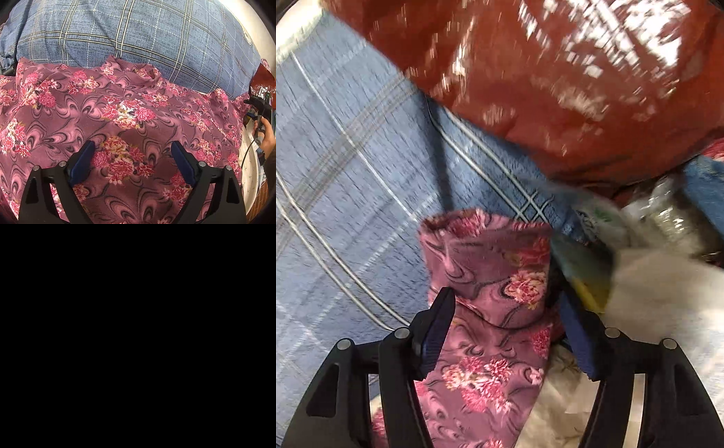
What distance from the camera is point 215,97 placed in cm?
20.2

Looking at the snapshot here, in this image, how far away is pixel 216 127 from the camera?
16.1 cm

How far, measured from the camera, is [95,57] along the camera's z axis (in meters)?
0.224

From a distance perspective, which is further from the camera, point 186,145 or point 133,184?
point 186,145

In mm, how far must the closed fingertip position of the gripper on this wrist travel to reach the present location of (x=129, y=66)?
166

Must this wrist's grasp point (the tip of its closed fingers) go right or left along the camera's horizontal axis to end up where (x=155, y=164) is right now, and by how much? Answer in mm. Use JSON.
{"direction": "right", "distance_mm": 23}

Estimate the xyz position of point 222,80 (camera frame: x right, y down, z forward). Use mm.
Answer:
(282, -106, 239)

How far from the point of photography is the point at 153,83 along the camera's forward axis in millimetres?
202

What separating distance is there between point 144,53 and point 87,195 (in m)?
0.258

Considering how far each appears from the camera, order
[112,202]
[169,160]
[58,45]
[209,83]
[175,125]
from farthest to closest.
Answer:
[209,83], [58,45], [175,125], [169,160], [112,202]

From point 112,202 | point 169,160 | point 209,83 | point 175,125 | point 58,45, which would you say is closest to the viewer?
point 112,202

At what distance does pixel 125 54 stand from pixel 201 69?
196 mm

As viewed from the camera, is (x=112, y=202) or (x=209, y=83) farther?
(x=209, y=83)

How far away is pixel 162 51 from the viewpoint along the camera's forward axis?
20.3cm

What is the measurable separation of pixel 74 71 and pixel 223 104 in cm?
32.2

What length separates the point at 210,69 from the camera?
0.727 ft

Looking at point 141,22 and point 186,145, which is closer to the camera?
point 186,145

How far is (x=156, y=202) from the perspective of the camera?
0.233ft

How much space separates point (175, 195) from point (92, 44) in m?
0.307

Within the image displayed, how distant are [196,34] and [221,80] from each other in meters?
0.167

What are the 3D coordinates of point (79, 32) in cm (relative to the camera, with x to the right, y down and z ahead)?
(-12.5, -18.6, 16.8)

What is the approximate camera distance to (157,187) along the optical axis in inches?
3.23

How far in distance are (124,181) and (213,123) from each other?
0.194 meters

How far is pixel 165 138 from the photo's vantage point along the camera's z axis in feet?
0.391

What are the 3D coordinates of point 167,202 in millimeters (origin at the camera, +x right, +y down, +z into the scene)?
(34, 87, 73)

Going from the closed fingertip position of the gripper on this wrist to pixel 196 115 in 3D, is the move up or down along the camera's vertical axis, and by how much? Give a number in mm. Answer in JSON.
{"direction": "up", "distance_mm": 31}

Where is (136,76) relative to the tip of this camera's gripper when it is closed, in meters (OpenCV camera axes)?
(0.005, -0.106, 0.064)
